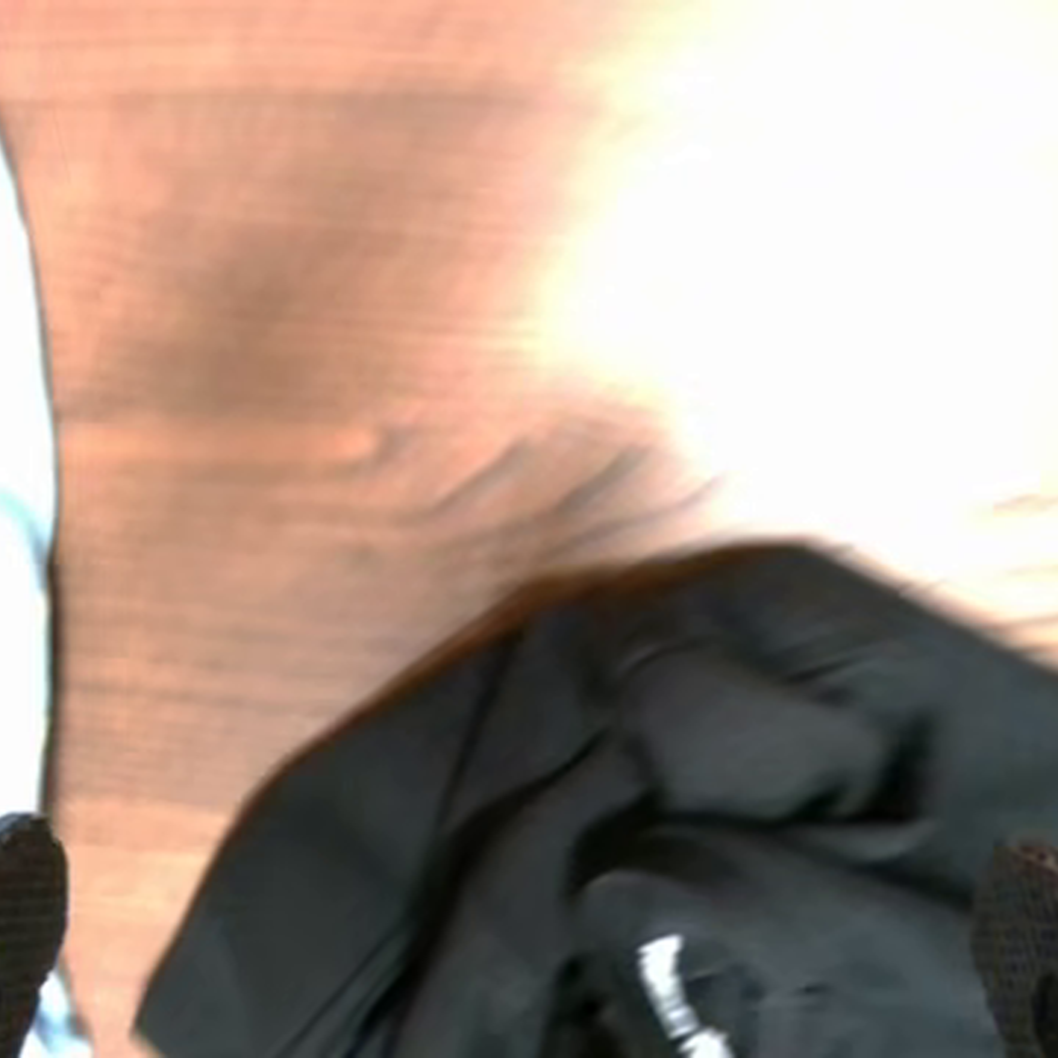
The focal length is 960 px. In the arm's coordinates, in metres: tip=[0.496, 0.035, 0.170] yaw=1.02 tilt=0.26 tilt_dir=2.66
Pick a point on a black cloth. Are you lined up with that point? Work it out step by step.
Black cloth: pixel (730, 765)
Going straight down, the gripper lands at: (536, 531)
Gap right in the picture ≈ 0.050 m
Gap up in the picture ≈ -0.055 m
Picture right, in the arm's axes = (cos(yaw), sin(yaw)) = (cos(1.02), sin(1.02)) = (0.523, 0.852)
Picture up, in the arm's axes = (-sin(yaw), cos(yaw)) = (-0.852, 0.523)
Move = gap right · picture right + gap up · picture up = 0.050 · (0.523, 0.852) + (-0.055) · (-0.852, 0.523) = (0.073, 0.014) m
Target = tip + move = (0.496, 0.035) + (0.073, 0.014) = (0.569, 0.049) m
Length of the move = √(0.073² + 0.014²) = 0.074 m
Lined up (within 0.02 m)? 0.074 ≥ 0.02, so no
